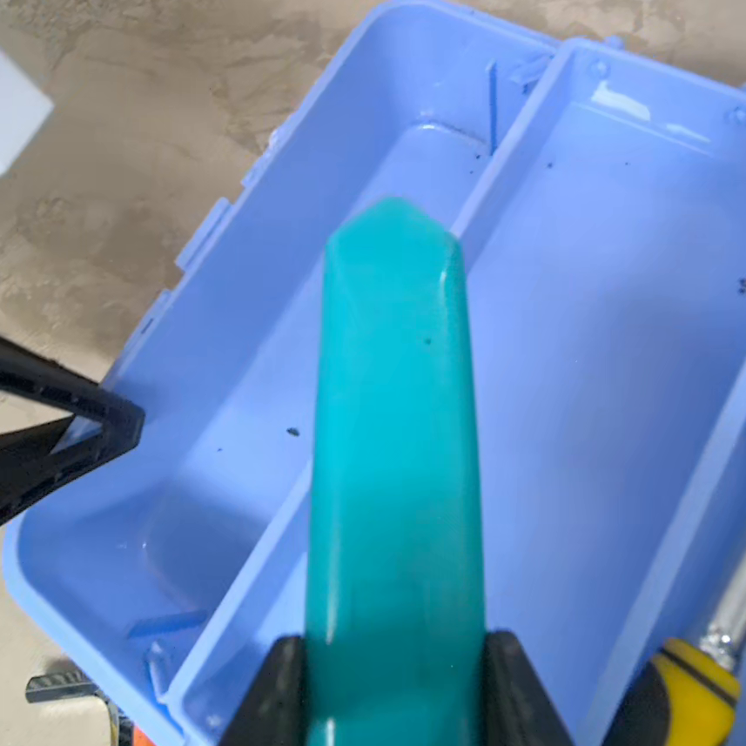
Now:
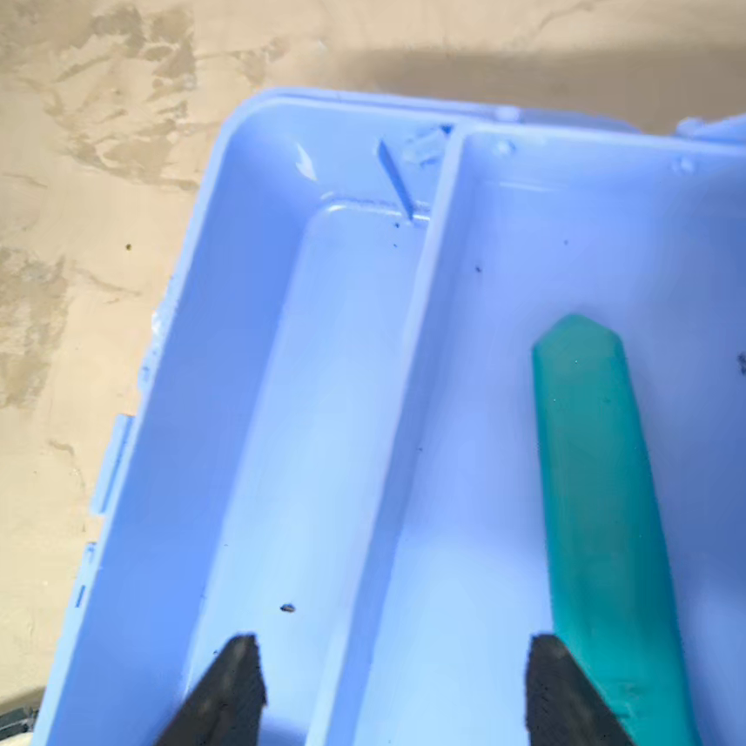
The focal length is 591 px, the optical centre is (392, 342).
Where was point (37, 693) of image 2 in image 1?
hidden
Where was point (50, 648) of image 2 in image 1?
hidden
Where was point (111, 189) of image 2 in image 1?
hidden
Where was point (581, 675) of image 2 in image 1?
on the gripper
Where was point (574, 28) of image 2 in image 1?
out of view
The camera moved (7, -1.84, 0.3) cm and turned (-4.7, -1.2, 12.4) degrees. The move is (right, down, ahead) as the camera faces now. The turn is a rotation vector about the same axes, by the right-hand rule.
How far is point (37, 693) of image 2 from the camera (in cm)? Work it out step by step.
Same point in image 1: hidden, so can't triangulate
Estimated depth ≈ 26.9 cm
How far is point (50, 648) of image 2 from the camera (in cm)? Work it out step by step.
Same point in image 1: hidden, so can't triangulate
Estimated depth ≈ 27.2 cm
